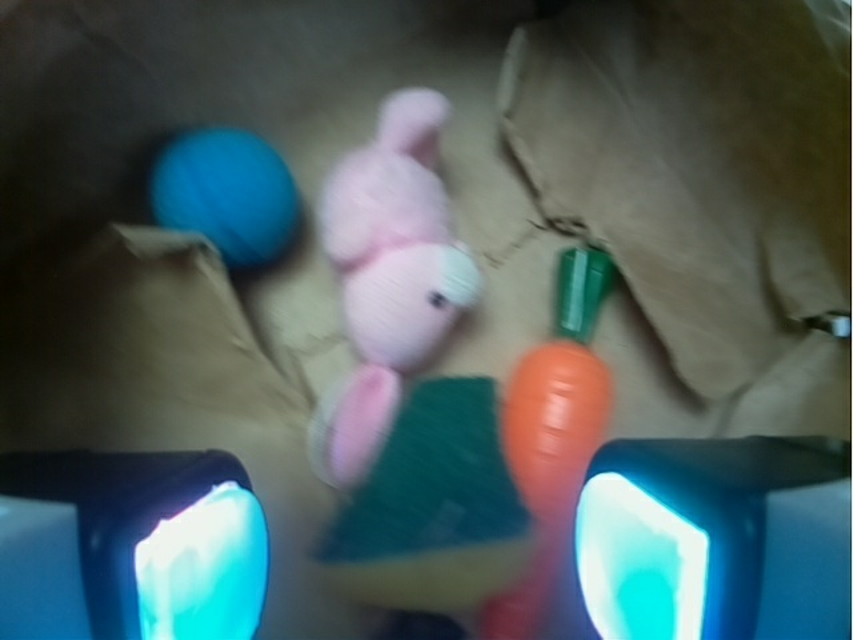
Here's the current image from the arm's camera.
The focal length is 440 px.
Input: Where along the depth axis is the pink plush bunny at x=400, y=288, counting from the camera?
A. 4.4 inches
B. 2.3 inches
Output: A.
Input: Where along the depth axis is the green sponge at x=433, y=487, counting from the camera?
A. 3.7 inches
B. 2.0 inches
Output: A.
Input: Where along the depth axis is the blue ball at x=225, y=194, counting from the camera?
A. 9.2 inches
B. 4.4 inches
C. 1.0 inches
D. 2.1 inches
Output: B.
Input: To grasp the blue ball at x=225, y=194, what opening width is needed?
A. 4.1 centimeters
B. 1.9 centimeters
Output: A.
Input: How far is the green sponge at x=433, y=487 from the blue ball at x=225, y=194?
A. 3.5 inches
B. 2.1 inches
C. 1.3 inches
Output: A.
